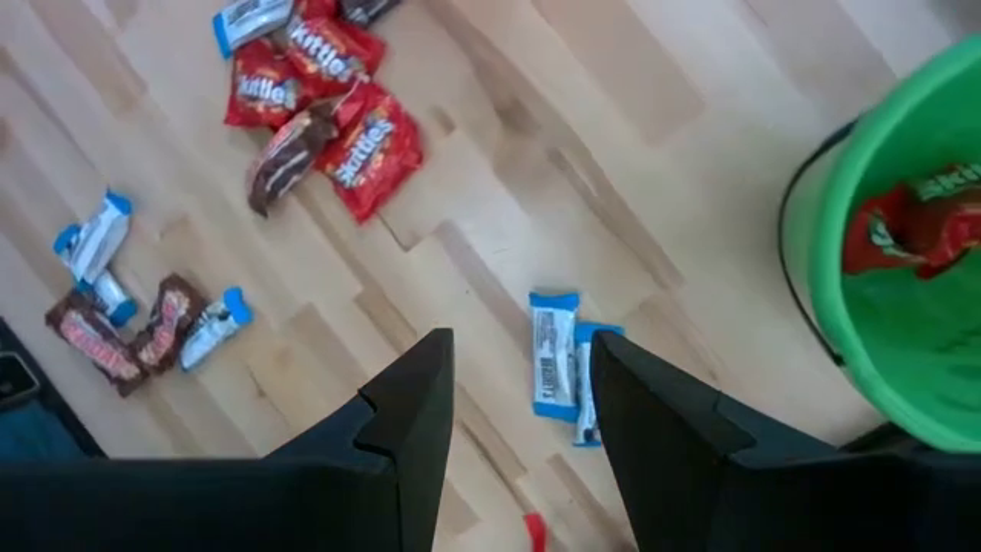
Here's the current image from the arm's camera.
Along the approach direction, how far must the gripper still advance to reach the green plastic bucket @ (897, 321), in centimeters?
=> 16.4 centimeters ahead.
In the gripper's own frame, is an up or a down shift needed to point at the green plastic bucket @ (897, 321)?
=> It's down.
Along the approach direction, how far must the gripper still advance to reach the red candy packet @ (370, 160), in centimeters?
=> 26.4 centimeters ahead.
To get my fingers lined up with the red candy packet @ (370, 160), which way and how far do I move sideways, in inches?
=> That's 3.8 inches left.
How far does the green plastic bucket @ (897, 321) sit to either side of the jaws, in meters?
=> I'd say 0.228 meters right.
